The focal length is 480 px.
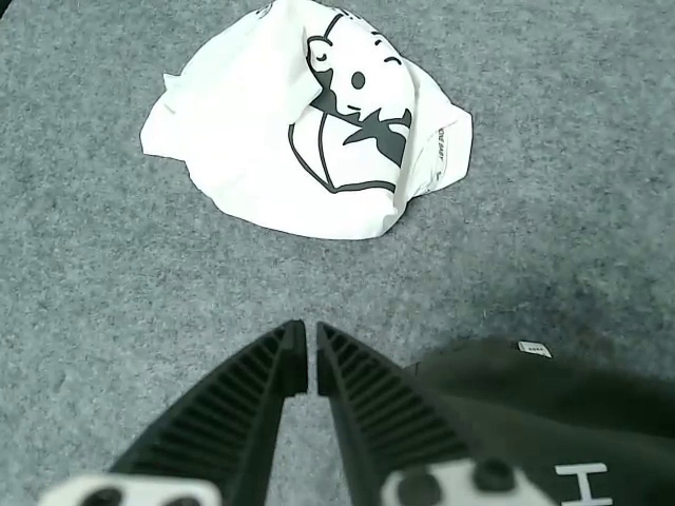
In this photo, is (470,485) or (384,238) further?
(384,238)

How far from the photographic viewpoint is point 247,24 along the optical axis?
0.298m

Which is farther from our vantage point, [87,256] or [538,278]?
[87,256]

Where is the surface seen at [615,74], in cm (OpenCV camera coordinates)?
(17.8, -11.5, 30.4)

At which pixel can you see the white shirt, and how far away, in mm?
(317, 127), 297 mm

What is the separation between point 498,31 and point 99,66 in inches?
11.27

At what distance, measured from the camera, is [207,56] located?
1.010ft

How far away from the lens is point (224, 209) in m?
0.307

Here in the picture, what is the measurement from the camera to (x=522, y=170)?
0.295m

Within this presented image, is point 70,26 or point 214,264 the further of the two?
point 70,26

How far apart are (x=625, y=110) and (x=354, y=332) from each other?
0.714 ft

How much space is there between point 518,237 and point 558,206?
0.031m

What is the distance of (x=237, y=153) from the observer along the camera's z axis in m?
0.299

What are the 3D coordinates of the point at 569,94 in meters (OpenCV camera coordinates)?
(0.148, -0.102, 0.304)

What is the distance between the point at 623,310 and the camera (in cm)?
26.7

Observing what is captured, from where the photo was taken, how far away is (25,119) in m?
0.350

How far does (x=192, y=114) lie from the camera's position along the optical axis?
0.307 metres

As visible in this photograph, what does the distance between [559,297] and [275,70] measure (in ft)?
0.700

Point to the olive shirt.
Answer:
[548, 401]
